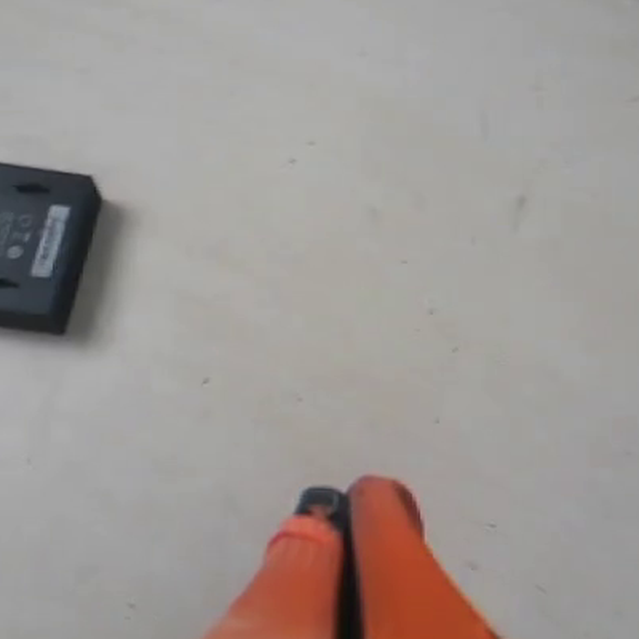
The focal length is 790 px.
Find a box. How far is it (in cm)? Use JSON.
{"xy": [23, 246], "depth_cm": 39.7}
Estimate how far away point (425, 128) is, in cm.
43.3
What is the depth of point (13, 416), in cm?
38.6
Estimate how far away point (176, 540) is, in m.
0.36
